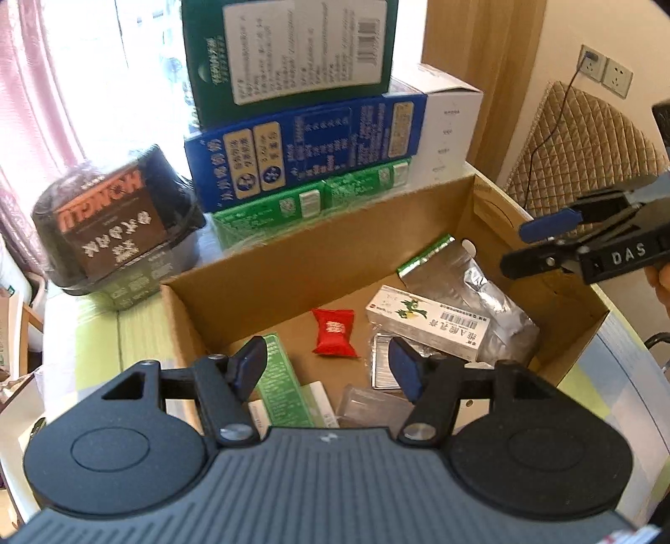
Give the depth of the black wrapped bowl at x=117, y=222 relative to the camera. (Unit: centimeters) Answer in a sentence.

The distance between the lens and the black wrapped bowl at x=117, y=222 is 25.6 centimeters.

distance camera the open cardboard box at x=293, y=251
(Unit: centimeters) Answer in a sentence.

The estimated depth of the open cardboard box at x=293, y=251 from the camera is 26.2 centimeters.

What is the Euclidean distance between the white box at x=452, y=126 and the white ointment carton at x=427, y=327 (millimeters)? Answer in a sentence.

The Euclidean distance from the white box at x=452, y=126 to the white ointment carton at x=427, y=327 measures 298 millimeters.

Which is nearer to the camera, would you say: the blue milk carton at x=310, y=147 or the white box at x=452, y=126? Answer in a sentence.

Weighing the blue milk carton at x=310, y=147 against the white box at x=452, y=126 for camera distance, the nearer is the blue milk carton.

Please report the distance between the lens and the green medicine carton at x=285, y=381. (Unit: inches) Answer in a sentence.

In this image, the depth of the green medicine carton at x=285, y=381 is roughly 8.7 inches.

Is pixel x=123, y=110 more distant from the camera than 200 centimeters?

nope

